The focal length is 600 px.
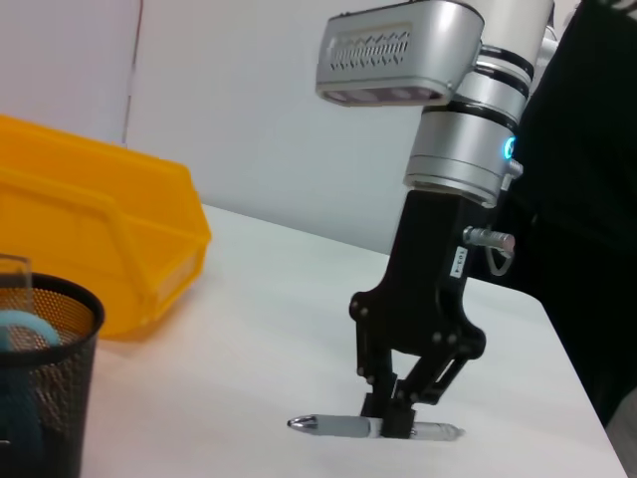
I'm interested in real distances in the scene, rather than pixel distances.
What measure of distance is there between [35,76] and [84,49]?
9.1 centimetres

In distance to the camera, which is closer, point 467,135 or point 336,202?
point 467,135

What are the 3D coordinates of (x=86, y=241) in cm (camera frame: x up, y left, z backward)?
(0.0, 16.0, -43.4)

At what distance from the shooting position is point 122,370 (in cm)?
43.8

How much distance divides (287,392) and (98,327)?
20.1cm

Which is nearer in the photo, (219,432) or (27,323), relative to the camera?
(27,323)

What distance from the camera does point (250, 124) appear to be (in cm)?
81.7

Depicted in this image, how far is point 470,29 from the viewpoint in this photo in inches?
11.37

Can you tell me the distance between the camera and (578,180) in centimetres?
90.9

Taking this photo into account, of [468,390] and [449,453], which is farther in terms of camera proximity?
[468,390]

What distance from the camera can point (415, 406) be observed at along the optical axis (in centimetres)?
47.9

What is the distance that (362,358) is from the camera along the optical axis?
0.36 metres

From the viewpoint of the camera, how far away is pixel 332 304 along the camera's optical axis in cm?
62.3

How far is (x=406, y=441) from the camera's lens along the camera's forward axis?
0.44 meters

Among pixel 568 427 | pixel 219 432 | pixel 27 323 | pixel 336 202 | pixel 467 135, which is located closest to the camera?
pixel 27 323

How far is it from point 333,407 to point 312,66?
19.15 inches

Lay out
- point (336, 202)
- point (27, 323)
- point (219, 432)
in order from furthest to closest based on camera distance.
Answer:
point (336, 202)
point (219, 432)
point (27, 323)

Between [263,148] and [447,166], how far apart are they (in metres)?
0.53

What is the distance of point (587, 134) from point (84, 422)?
2.664ft

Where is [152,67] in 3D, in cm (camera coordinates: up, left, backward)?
(22.8, 20.8, -79.9)

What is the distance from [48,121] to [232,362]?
1.156ft

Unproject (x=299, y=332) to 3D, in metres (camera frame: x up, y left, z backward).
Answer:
(-0.083, 0.011, -0.551)

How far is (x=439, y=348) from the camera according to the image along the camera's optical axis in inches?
12.75
